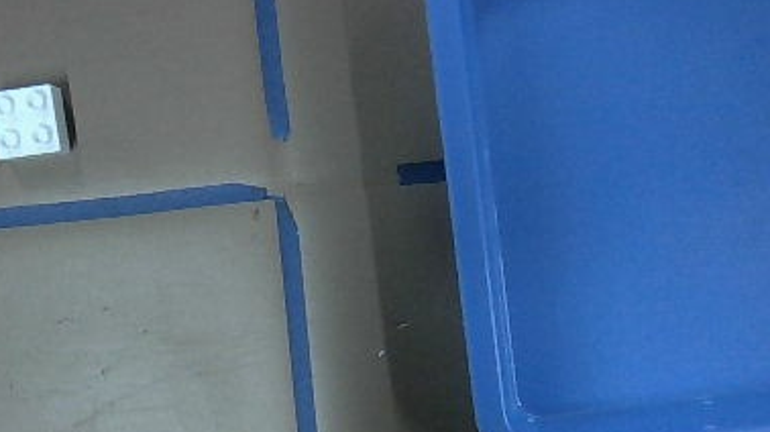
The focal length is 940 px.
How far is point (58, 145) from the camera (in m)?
0.459
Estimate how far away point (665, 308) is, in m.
0.463
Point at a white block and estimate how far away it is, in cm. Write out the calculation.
Position in the image: (27, 117)
Edge pixels: (22, 89), (33, 155)
Size in the image = √((33 − 22)² + (155 − 89)²) = 67 px
Real size ≈ 3.2 cm
Distance = focal length × real size ÷ size in the image = 940 × 3.2 ÷ 67 = 44.9 cm
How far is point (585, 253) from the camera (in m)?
0.461
